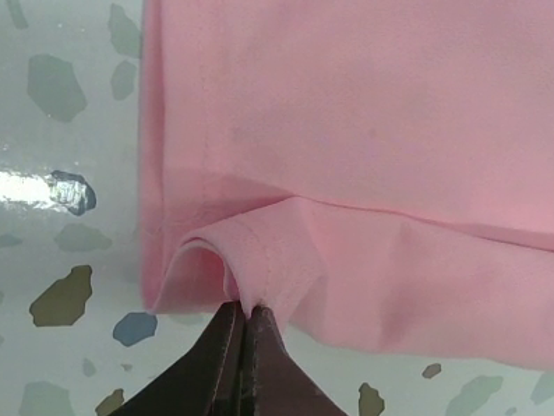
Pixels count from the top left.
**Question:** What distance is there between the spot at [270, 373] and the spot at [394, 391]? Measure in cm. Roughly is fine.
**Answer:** 14 cm

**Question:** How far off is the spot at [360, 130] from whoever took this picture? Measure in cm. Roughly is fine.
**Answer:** 18 cm

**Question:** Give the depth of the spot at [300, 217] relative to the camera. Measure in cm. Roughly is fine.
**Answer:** 18 cm

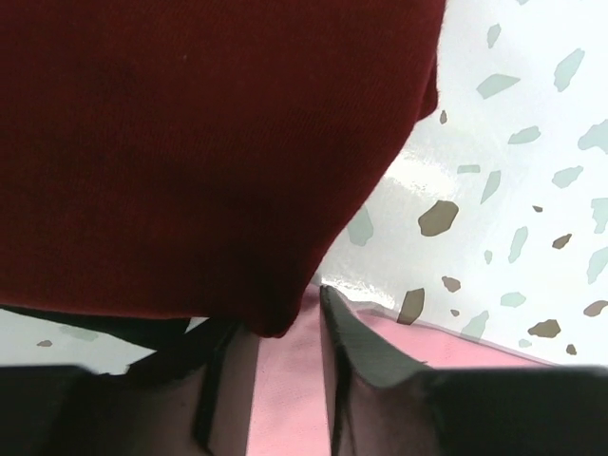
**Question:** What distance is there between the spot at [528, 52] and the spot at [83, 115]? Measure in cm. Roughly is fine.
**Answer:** 16 cm

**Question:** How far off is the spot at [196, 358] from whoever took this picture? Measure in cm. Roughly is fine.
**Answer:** 8 cm

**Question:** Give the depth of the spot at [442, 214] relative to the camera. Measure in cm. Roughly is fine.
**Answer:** 16 cm

